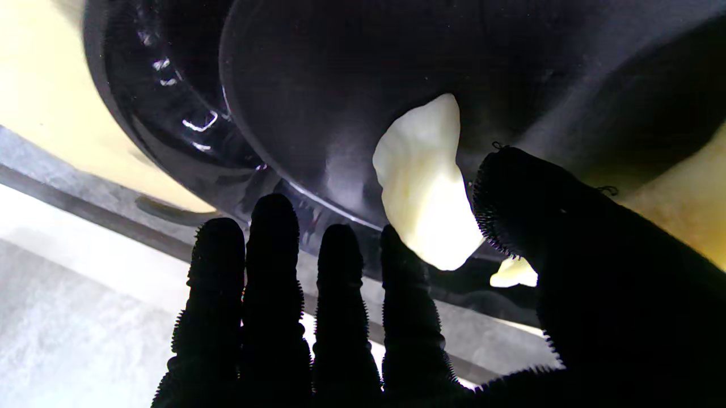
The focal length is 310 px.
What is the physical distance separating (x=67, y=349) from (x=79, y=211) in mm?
173

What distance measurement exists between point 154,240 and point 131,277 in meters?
0.052

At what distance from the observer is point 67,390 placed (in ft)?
1.121

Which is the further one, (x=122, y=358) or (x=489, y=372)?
(x=489, y=372)

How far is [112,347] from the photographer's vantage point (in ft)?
1.190

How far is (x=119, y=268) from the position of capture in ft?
1.287

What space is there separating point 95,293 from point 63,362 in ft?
0.259

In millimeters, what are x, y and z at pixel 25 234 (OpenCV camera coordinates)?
(-418, 37, 388)

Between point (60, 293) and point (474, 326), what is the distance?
1.772ft

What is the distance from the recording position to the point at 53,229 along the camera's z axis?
1.298 feet

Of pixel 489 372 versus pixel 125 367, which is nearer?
pixel 125 367

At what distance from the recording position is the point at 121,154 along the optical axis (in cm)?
28.2

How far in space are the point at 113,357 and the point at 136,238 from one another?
0.143 m

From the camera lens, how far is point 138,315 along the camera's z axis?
37.8 cm

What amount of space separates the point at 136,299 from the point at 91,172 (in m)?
0.186

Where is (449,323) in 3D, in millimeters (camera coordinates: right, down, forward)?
(137, 168, 440)

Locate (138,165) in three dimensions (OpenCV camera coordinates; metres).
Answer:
(-0.205, -0.039, 0.295)

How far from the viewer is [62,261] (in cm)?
38.5

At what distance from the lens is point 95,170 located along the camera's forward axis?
394 millimetres

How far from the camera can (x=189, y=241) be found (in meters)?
0.418
